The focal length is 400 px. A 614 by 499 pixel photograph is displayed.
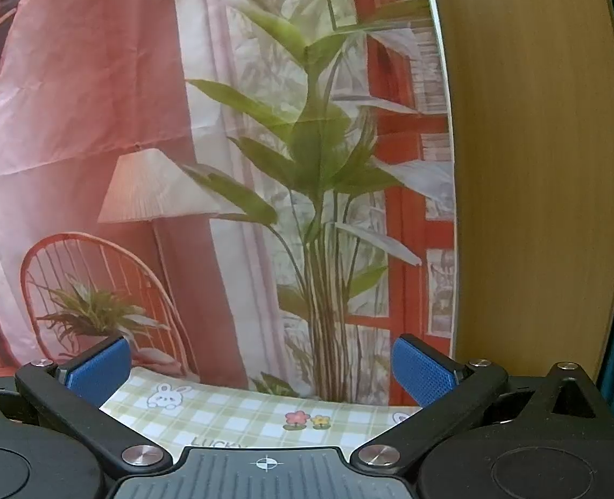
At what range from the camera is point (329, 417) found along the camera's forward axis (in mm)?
649

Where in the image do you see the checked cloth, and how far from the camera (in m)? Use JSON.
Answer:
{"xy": [238, 415], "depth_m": 0.662}

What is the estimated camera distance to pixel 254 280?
0.681m

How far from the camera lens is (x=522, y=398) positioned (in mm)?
79

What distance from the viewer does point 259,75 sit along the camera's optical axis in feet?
1.834

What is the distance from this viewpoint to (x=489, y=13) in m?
0.503

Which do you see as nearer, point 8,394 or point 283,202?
point 8,394

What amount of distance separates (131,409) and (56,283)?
12.54 inches

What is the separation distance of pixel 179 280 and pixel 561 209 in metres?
0.662

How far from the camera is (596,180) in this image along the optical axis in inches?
19.92

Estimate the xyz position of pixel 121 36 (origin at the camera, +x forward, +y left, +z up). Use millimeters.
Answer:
(559, 300, 357)

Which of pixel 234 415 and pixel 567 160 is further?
pixel 234 415

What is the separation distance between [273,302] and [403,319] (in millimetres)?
221

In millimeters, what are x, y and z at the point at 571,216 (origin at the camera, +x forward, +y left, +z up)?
(541, -419, 50)

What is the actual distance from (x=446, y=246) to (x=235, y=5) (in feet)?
1.584

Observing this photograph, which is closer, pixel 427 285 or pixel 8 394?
pixel 8 394

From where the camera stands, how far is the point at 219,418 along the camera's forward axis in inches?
25.79

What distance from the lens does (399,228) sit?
60.2 centimetres
